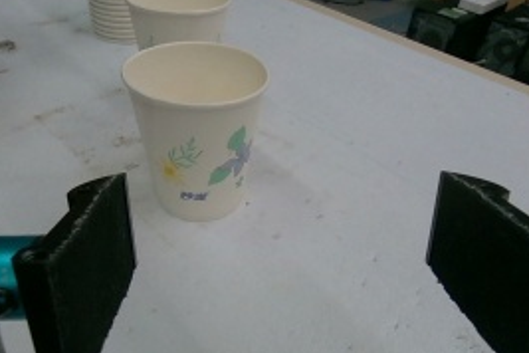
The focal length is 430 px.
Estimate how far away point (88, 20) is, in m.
0.461
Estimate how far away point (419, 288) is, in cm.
22.6
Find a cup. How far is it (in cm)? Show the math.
Pixel: (197, 82)
Edge pixels: (185, 41), (233, 209)
Span in the image = √((233 − 185)² + (209 − 41)²) = 175 px
Real span ≈ 9.6 cm
Depth = focal length × real span ÷ span in the image = 430 × 9.6 ÷ 175 = 23.6 cm
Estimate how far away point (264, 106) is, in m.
0.352
